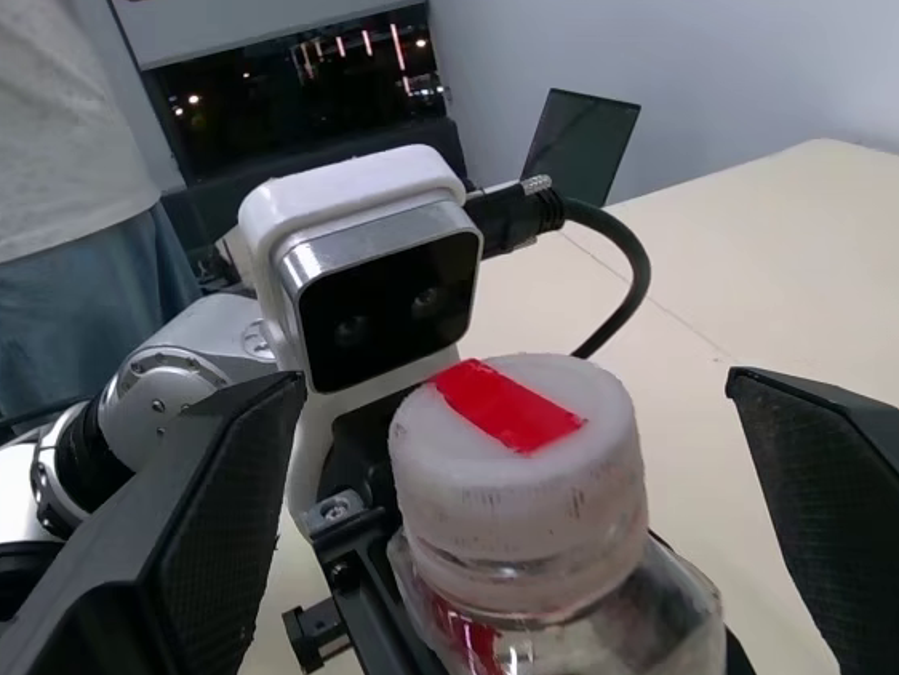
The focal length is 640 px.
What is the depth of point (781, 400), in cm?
8.9
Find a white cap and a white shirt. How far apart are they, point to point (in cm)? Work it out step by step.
White cap: pixel (555, 514), depth: about 7.9 cm
White shirt: pixel (48, 171), depth: about 73.9 cm
Gap in the image plane: about 52.4 cm
Depth gap = 73.9 - 7.9 = 66.0 cm
Straight-line distance = sqrt(gap in the image plane^2 + depth gap^2) = sqrt(52.4^2 + 66.0^2) = 84.3 cm
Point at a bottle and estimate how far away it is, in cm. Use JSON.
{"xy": [538, 586], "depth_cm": 8.3}
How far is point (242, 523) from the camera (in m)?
0.076
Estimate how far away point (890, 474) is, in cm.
6.7
